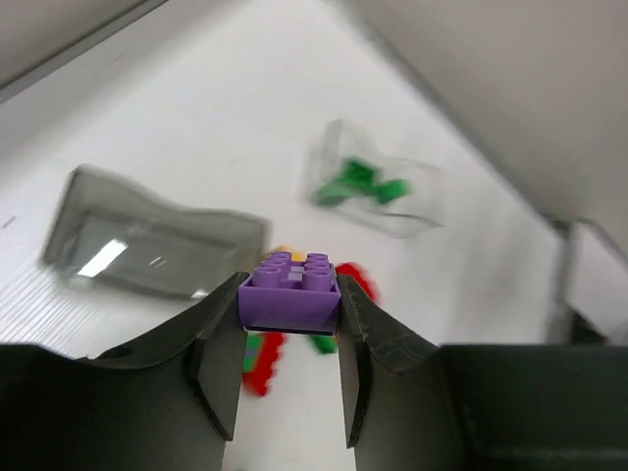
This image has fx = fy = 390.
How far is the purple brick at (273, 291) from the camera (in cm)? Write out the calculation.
Actual size ~ 3.3 cm
Edge pixels: (238, 289), (339, 295)
Size in pixels = sqrt((339 - 238)**2 + (295 - 289)**2) = 101 px
Distance from the camera = focal length * actual size / size in pixels = 390 * 3.3 / 101 = 12.7 cm
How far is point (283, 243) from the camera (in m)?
0.431
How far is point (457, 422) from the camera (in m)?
0.036
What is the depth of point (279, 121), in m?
0.480
